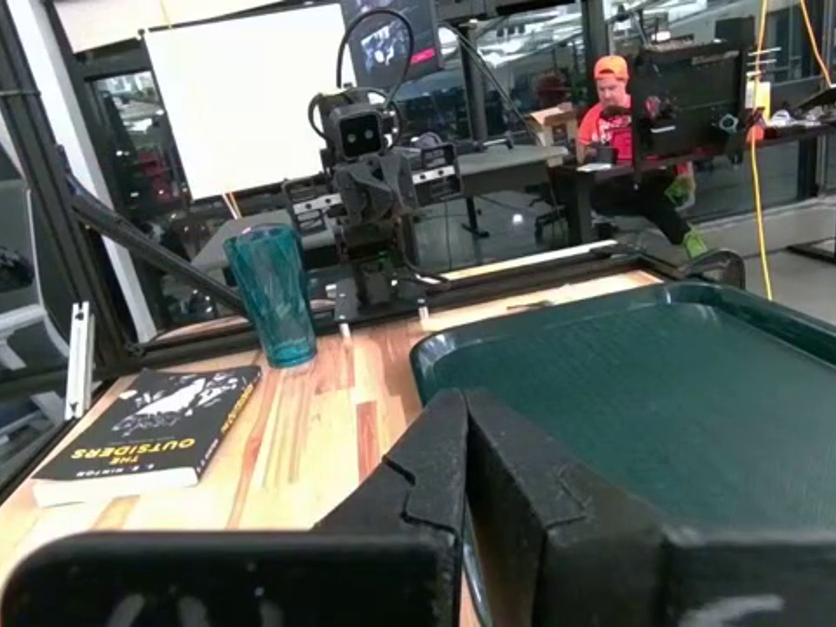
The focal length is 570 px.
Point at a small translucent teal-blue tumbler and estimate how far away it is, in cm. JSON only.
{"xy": [262, 251], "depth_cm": 62.0}
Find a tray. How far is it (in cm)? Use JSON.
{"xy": [774, 425], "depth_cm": 38.8}
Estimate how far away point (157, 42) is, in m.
2.83
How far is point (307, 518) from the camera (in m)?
0.40
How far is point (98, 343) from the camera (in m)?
0.72
